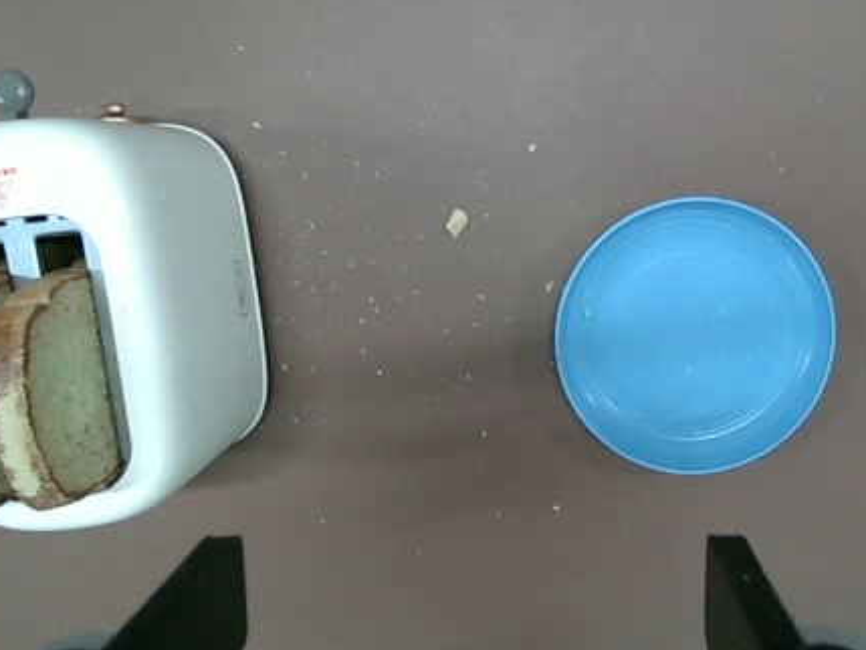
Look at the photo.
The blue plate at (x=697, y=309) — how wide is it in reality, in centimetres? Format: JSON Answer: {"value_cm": 19.7}
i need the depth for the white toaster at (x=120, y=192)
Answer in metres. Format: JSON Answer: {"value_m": 0.403}
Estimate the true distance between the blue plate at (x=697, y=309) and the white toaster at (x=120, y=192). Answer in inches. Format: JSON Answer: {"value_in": 14.8}
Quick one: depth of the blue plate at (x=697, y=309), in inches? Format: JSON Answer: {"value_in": 22.2}
